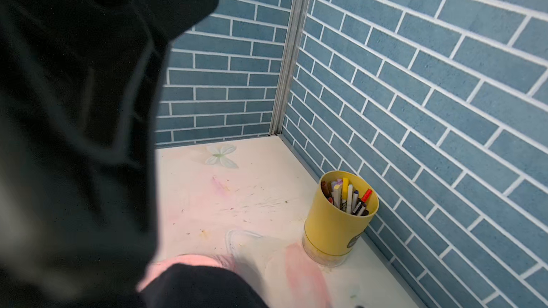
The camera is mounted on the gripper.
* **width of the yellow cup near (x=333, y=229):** 10 cm.
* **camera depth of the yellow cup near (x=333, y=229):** 43 cm.
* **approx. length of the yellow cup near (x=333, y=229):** 18 cm.
